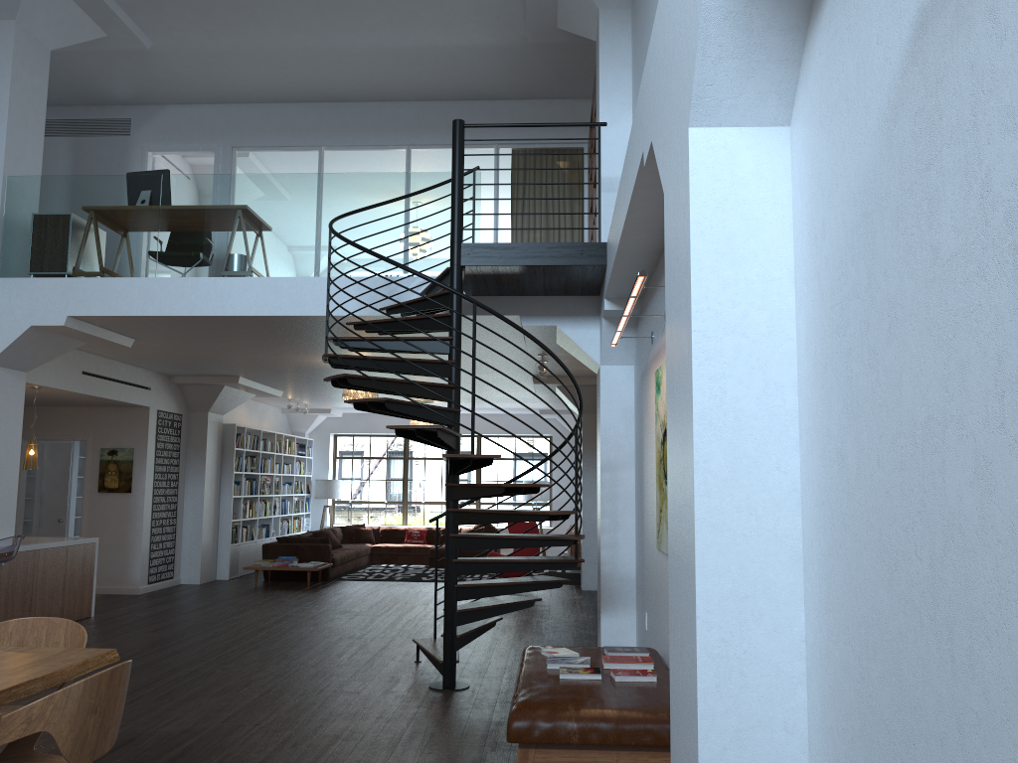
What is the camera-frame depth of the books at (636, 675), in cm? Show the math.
Edge pixels: (610, 675), (656, 676)
True size parallel to the image plane: about 24.5 cm
Size in the image = sqrt((656 - 610)^2 + (676 - 675)^2) = 46 px
Focal length: about 880 px
Distance = focal length * true size / size in the image = 880 * 24.5 / 46 = 468.7 cm
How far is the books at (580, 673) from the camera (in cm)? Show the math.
Edge pixels: (559, 673), (601, 674)
True size parallel to the image plane: about 22.7 cm
Size in the image = sqrt((601 - 559)^2 + (674 - 673)^2) = 42 px
Distance = focal length * true size / size in the image = 880 * 22.7 / 42 = 475.6 cm
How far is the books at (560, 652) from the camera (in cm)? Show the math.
Edge pixels: (541, 653), (579, 653)
True size parallel to the image plane: about 22.8 cm
Size in the image = 579 - 541 = 38 px
Distance = focal length * true size / size in the image = 880 * 22.8 / 38 = 528.0 cm
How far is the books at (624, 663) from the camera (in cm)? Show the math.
Edge pixels: (602, 661), (654, 662)
True size parallel to the image plane: about 29.8 cm
Size in the image = sqrt((654 - 602)^2 + (662 - 661)^2) = 52 px
Distance = focal length * true size / size in the image = 880 * 29.8 / 52 = 504.3 cm
